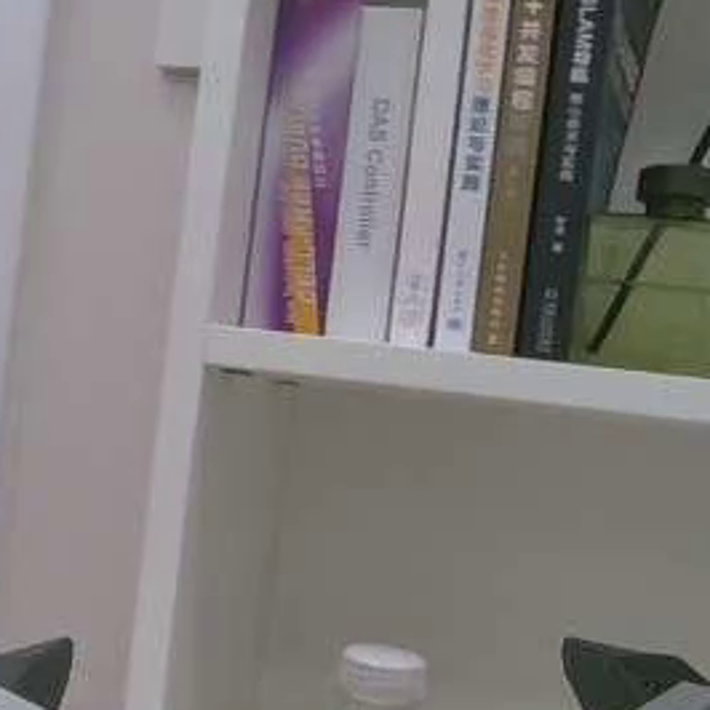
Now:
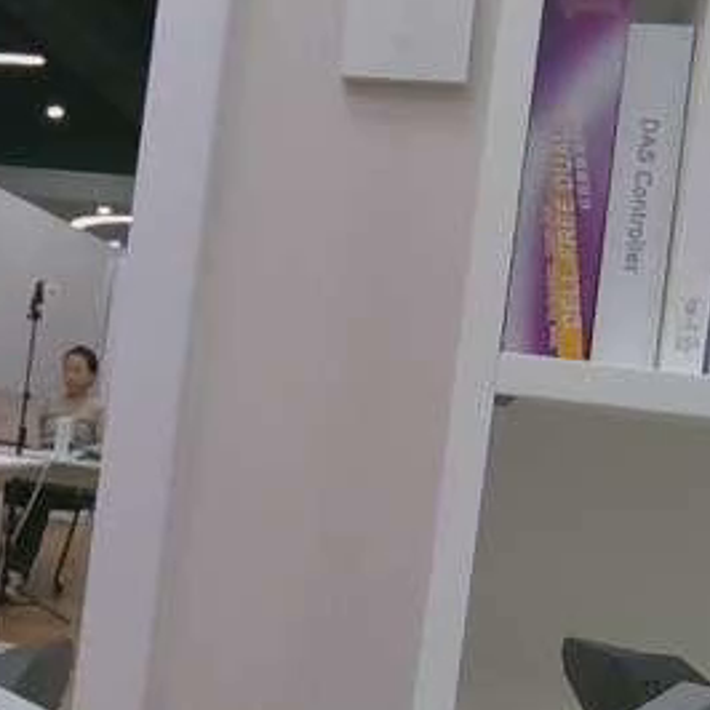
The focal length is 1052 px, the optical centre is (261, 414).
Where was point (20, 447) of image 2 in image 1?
out of view
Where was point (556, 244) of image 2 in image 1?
[292, 221]
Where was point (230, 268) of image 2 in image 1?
[52, 254]
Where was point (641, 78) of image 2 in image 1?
[373, 60]
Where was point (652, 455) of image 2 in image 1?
[450, 434]
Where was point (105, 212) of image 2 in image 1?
hidden
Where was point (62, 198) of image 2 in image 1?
hidden
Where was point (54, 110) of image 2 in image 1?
hidden
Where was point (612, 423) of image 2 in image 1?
[411, 403]
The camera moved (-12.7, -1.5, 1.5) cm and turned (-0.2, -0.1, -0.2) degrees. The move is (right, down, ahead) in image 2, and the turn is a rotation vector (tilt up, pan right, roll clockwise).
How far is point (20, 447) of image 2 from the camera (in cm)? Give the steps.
Match in image 1: out of view, so can't triangulate
Depth by eye ~ 426.4 cm
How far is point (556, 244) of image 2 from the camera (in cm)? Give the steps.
Match in image 1: (292, 221)
Lens distortion: small
With the camera's turn undone = (292, 221) rotated by (0.2, 0.1, 0.2) degrees = (295, 217)
Parallax in x = 295 - 556 = -261 px
Pixels from centre = 295 - 261 = 34 px
Depth = (focal length * move right - pixels from centre * move ahead) / parallax = (1052 * (-12.7) - 34 * 1.5) / (-261) = (-13360.4 - 51) / (-261) = -13411.4 / (-261) = 51.4 cm
